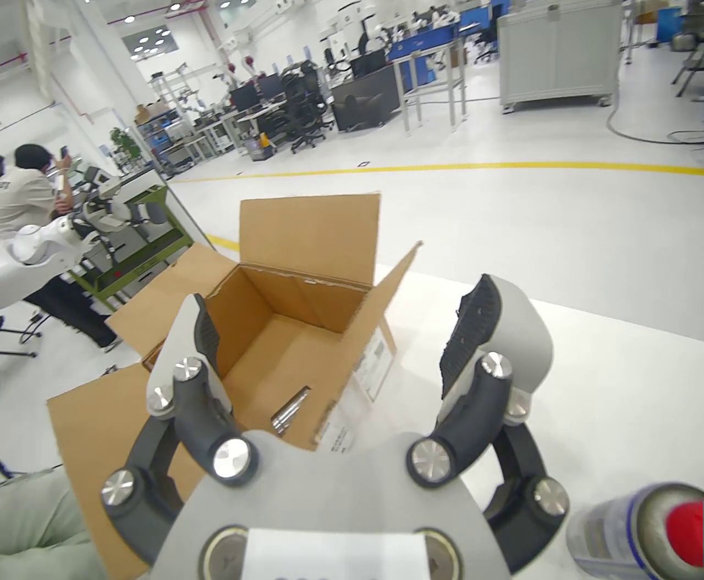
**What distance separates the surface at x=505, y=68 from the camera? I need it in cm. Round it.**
245 cm.

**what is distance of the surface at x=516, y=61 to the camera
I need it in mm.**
2349 mm.

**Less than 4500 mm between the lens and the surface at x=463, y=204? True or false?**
True.

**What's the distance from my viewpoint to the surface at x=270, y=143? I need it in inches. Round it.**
174 in, roughly.

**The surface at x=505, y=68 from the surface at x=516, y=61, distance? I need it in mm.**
Roughly 115 mm in a straight line.

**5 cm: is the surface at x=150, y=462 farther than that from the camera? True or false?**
True.

